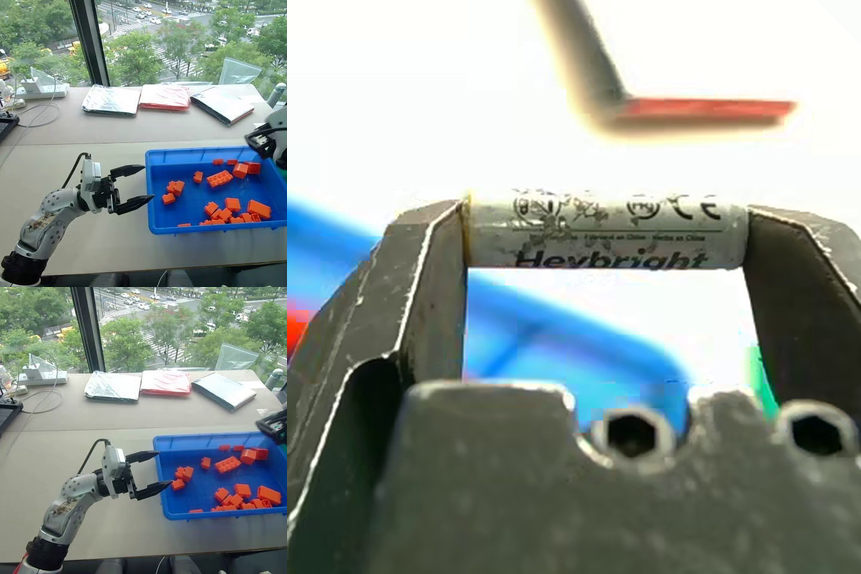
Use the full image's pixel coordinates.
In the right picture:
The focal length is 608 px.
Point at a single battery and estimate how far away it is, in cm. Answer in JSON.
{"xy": [608, 232], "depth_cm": 10.5}
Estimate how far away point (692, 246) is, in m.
0.106
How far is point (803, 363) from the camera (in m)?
0.078
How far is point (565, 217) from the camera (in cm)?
10.4
